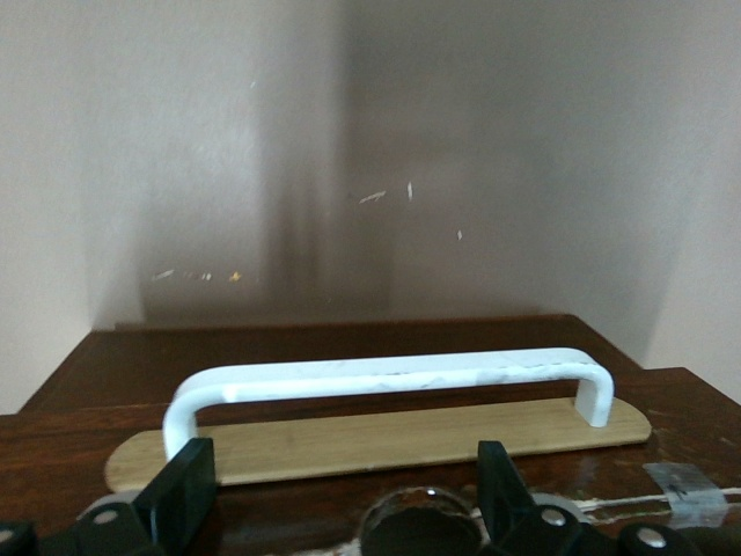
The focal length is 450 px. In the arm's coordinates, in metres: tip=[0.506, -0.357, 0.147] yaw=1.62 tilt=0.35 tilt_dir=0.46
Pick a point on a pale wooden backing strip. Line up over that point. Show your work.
Pale wooden backing strip: at (382, 440)
Going straight down, the gripper lands at: (345, 446)
Offset right in the picture ≈ 0.015 m
Offset up in the picture ≈ -0.004 m
Picture right, in the arm's axes = (cos(yaw), sin(yaw)) = (cos(1.62), sin(1.62)) = (-0.049, 0.999)
Picture up, in the arm's axes = (-sin(yaw), cos(yaw)) = (-0.999, -0.049)
Move = offset right * picture right + offset up * picture up = 0.015 * (-0.049, 0.999) + (-0.004) * (-0.999, -0.049) = (0.003, 0.015) m
Target = tip + move = (0.506, -0.357) + (0.003, 0.015) = (0.509, -0.342) m
Distance to move = sqrt(0.003^2 + 0.015^2) = 0.015 m
Lined up before moving (within 0.02 m)? 0.015 < 0.02, so yes
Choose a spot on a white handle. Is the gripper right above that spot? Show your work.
White handle: at (382, 383)
Going straight down, the gripper lands at: (345, 446)
Offset right in the picture ≈ 0.014 m
Offset up in the picture ≈ 0.030 m
Picture right, in the arm's axes = (cos(yaw), sin(yaw)) = (cos(1.62), sin(1.62)) = (-0.049, 0.999)
Picture up, in the arm's axes = (-sin(yaw), cos(yaw)) = (-0.999, -0.049)
Move = offset right * picture right + offset up * picture up = 0.014 * (-0.049, 0.999) + 0.030 * (-0.999, -0.049) = (-0.031, 0.013) m
Target = tip + move = (0.506, -0.357) + (-0.031, 0.013) = (0.475, -0.344) m
Distance to move = sqrt((-0.031)^2 + 0.013^2) = 0.034 m
Lined up (within 0.02 m)? 0.034 >= 0.02, so no
